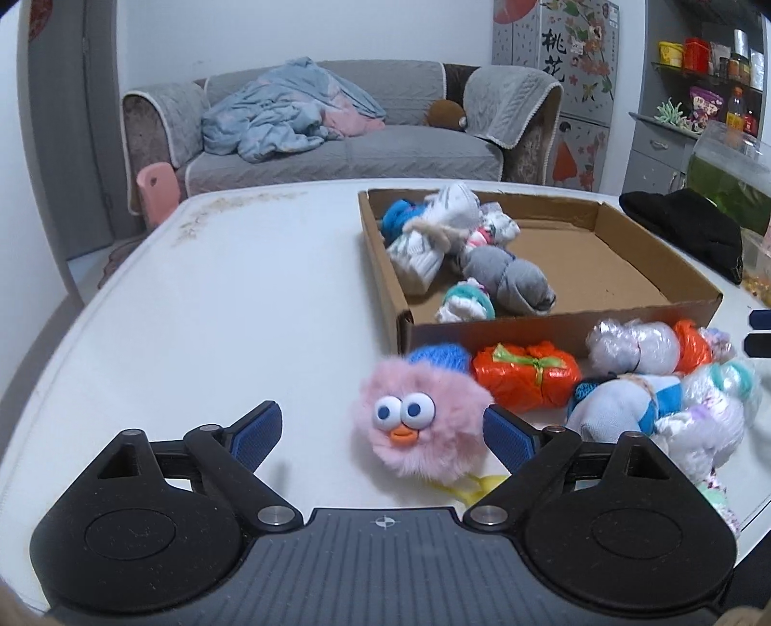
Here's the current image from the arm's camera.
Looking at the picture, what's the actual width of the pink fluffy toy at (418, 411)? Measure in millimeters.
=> 56 millimeters
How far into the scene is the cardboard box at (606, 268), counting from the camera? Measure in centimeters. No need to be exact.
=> 34 centimeters
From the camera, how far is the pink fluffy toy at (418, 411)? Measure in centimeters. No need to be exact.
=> 15 centimeters
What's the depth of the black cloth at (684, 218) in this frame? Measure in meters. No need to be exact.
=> 0.42 meters
